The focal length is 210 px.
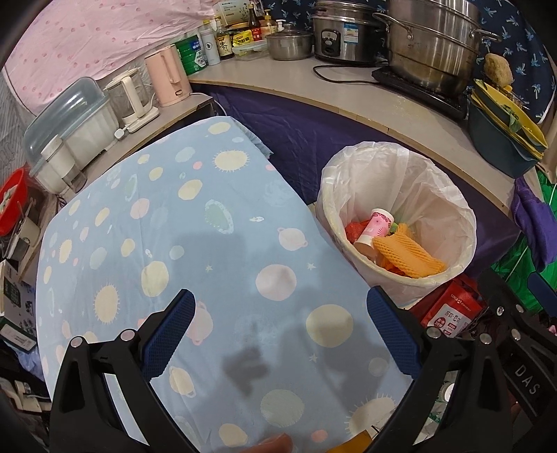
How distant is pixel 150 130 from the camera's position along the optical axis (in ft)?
1.861

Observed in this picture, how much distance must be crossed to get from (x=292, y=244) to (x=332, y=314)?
0.104m

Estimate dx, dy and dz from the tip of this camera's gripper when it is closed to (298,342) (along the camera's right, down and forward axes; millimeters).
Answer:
(21, 94, 81)

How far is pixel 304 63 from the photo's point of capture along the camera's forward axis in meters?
0.599

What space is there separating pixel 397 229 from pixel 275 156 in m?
0.569

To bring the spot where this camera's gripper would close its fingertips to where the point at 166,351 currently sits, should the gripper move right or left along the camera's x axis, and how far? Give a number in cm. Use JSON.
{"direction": "left", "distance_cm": 4.9}

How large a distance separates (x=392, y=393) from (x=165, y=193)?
0.458 meters

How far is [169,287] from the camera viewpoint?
252mm

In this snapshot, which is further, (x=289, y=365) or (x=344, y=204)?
(x=344, y=204)

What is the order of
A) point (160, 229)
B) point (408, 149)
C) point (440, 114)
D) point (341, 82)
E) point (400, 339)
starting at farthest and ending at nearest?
point (341, 82)
point (440, 114)
point (408, 149)
point (160, 229)
point (400, 339)

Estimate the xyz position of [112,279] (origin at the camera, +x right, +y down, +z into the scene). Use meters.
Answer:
(-0.268, 0.085, 0.261)

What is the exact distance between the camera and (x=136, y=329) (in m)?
0.220

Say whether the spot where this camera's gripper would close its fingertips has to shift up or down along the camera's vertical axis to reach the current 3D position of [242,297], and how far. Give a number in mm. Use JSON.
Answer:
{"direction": "down", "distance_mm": 49}

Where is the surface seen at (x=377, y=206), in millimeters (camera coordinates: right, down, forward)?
(209, -42, 422)

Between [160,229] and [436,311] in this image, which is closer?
[160,229]

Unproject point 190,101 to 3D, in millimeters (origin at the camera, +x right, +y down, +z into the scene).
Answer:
(-327, -456, 642)

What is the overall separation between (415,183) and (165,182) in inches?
18.41

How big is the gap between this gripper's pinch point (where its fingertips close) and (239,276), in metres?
0.139

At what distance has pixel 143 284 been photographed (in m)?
0.255

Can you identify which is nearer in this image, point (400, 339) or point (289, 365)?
point (400, 339)

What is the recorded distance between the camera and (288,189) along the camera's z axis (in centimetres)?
33.3

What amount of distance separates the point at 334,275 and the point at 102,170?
722 millimetres

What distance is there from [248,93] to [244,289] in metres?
0.660

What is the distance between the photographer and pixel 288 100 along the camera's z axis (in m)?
0.558

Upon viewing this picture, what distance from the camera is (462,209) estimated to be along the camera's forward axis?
0.245 m

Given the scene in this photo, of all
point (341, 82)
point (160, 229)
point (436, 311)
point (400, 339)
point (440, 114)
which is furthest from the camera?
point (436, 311)

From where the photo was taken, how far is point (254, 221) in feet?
0.989
